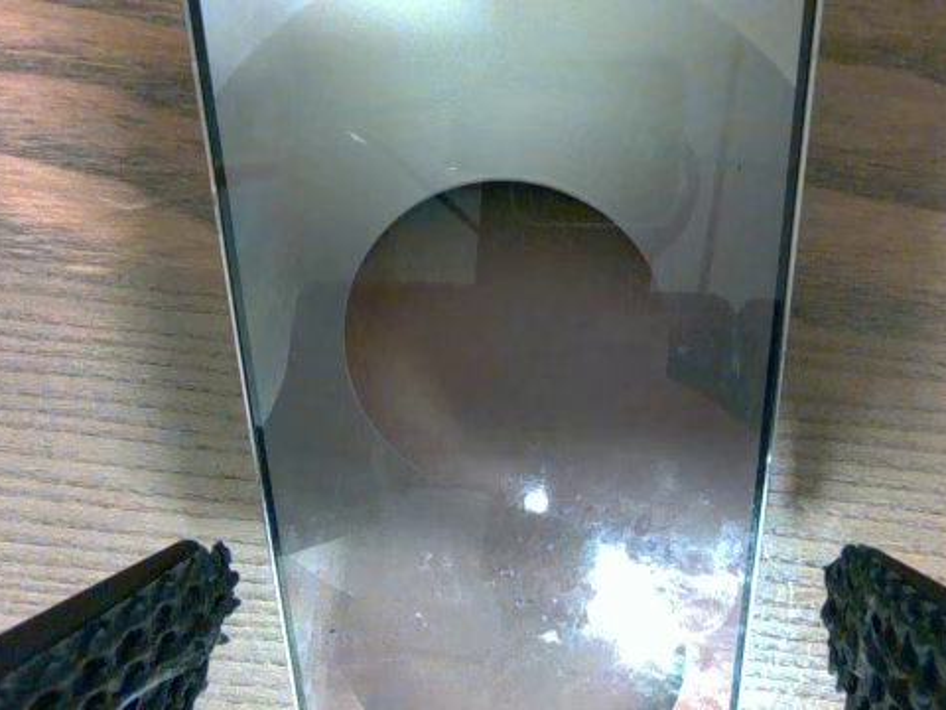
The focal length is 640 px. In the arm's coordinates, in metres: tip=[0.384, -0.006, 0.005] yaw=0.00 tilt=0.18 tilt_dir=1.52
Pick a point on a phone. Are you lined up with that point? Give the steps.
Phone: pixel (515, 395)
Spot straight below the gripper: (522, 555)
Gap right in the picture ≈ -0.002 m
Gap up in the picture ≈ 0.027 m
Picture right, in the arm's axes = (cos(yaw), sin(yaw)) = (cos(0.00), sin(0.00)) = (1.000, 0.000)
Picture up, in the arm's axes = (-sin(yaw), cos(yaw)) = (0.000, 1.000)
Move = gap right * picture right + gap up * picture up = -0.002 * (1.000, 0.000) + 0.027 * (0.000, 1.000) = (-0.002, 0.027) m
Goal = tip + move = (0.384, -0.006) + (-0.002, 0.027) = (0.382, 0.021) m
Distance to move = sqrt((-0.002)^2 + 0.027^2) = 0.027 m
Lined up (within 0.02 m)? 0.027 >= 0.02, so no
